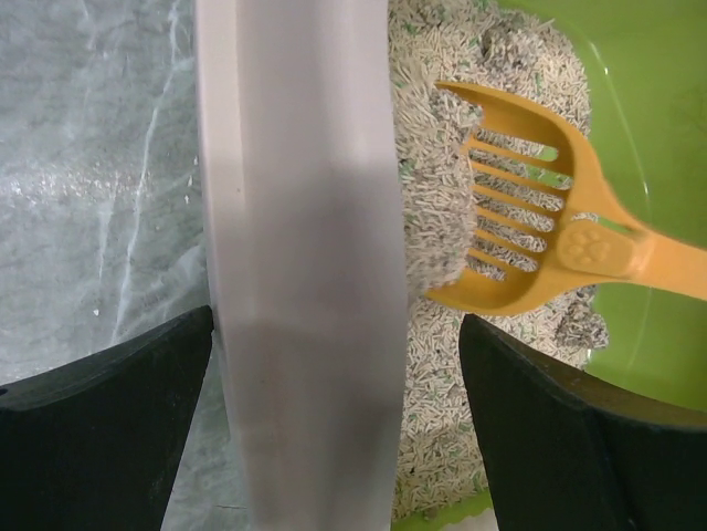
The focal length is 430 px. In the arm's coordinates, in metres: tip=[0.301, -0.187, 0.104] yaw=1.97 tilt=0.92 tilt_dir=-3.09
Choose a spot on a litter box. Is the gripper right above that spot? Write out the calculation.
Litter box: pixel (642, 55)
Where the gripper would land: (275, 296)
Gap right in the image ≈ 0.210 m
Gap up in the image ≈ 0.144 m
Image right, in the arm's axes = (cos(yaw), sin(yaw)) = (cos(1.97), sin(1.97)) = (-0.389, 0.921)
Image up, in the arm's axes = (-sin(yaw), cos(yaw)) = (-0.921, -0.389)
Move = gap right * image right + gap up * image up = 0.210 * (-0.389, 0.921) + 0.144 * (-0.921, -0.389) = (-0.214, 0.137) m
Goal = tip + move = (0.301, -0.187) + (-0.214, 0.137) = (0.087, -0.050) m
Length of the move = sqrt((-0.214)^2 + 0.137^2) = 0.254 m
Lined up (within 0.02 m)? 0.254 >= 0.02, so no
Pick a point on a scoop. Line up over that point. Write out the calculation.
Scoop: pixel (586, 253)
Where the gripper would land: (275, 296)
Gap right in the image ≈ 0.099 m
Gap up in the image ≈ 0.023 m
Image right, in the arm's axes = (cos(yaw), sin(yaw)) = (cos(1.97), sin(1.97)) = (-0.389, 0.921)
Image up, in the arm's axes = (-sin(yaw), cos(yaw)) = (-0.921, -0.389)
Move = gap right * image right + gap up * image up = 0.099 * (-0.389, 0.921) + 0.023 * (-0.921, -0.389) = (-0.060, 0.082) m
Goal = tip + move = (0.301, -0.187) + (-0.060, 0.082) = (0.241, -0.105) m
Length of the move = sqrt((-0.060)^2 + 0.082^2) = 0.102 m
Lined up before moving (within 0.02 m)? 0.102 >= 0.02, so no
